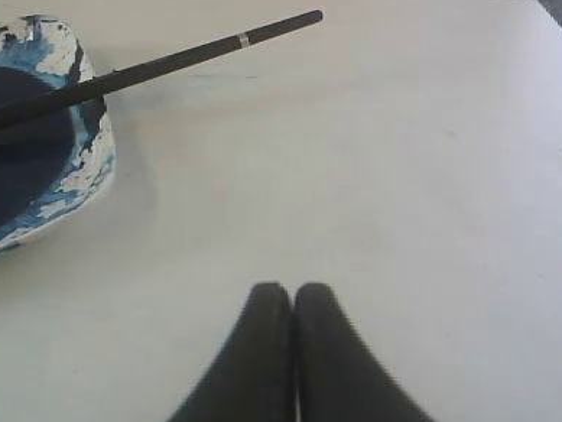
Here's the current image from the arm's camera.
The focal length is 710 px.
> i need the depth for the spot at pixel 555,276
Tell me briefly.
The distance between the lens and the spot at pixel 555,276 is 34 cm.
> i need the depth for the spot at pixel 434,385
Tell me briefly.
The distance between the lens and the spot at pixel 434,385 is 29 cm.
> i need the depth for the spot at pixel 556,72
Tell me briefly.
The distance between the lens and the spot at pixel 556,72 is 48 cm.
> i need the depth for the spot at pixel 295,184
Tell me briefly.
The distance between the lens and the spot at pixel 295,184 is 39 cm.
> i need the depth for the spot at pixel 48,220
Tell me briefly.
The distance between the lens and the spot at pixel 48,220 is 34 cm.
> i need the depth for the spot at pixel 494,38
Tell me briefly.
The distance between the lens and the spot at pixel 494,38 is 52 cm.
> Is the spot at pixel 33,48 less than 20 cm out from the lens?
Nope.
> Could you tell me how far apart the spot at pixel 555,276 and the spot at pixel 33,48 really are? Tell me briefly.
Between the spot at pixel 555,276 and the spot at pixel 33,48, the distance is 35 cm.
